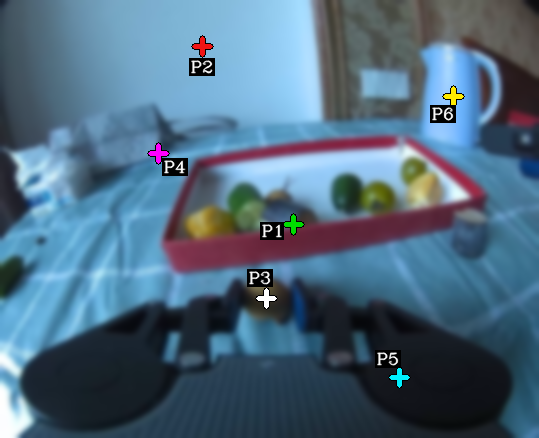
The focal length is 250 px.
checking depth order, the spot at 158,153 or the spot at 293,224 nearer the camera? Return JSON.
{"result": "spot at 293,224"}
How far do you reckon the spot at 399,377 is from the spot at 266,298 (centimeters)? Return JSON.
{"result_cm": 9.0}
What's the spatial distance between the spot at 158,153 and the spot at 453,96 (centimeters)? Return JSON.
{"result_cm": 64.1}
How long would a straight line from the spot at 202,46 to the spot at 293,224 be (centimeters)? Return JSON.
{"result_cm": 69.8}
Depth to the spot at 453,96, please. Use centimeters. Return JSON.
{"result_cm": 37.7}
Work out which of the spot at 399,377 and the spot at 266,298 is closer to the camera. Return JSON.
{"result": "spot at 399,377"}
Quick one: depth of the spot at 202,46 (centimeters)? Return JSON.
{"result_cm": 59.4}
